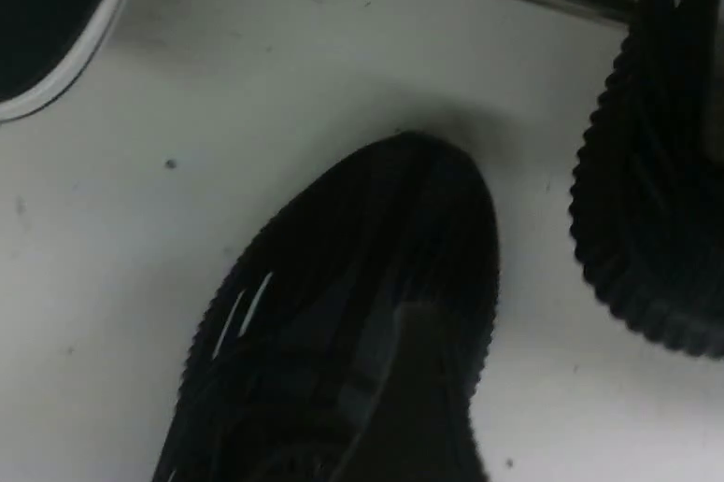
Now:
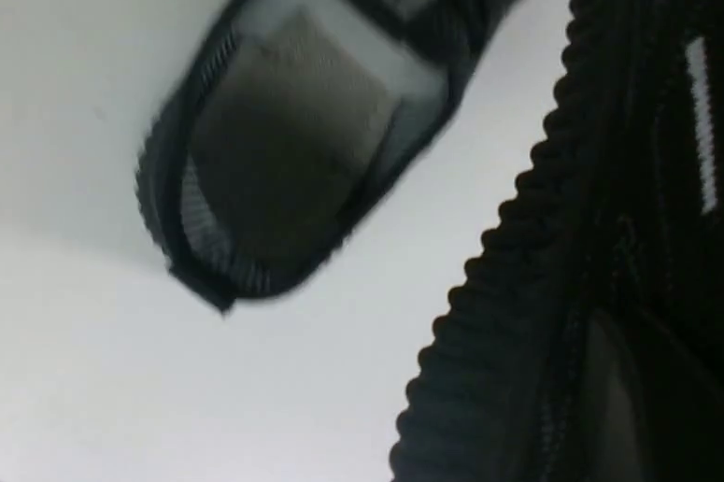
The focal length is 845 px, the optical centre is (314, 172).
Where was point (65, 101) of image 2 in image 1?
out of view
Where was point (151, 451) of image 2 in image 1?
out of view
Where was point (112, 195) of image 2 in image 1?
out of view
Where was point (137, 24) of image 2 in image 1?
out of view
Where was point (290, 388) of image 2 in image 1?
out of view
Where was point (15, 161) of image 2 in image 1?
out of view
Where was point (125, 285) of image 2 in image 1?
out of view
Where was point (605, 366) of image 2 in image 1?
on the gripper
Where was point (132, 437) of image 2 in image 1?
out of view
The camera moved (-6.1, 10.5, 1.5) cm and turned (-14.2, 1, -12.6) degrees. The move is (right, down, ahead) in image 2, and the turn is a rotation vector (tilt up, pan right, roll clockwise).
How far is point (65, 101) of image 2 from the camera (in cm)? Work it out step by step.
In image 1: out of view, so can't triangulate
Estimated depth ≈ 32.7 cm
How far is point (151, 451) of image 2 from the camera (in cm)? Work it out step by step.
In image 1: out of view, so can't triangulate
Estimated depth ≈ 33.4 cm
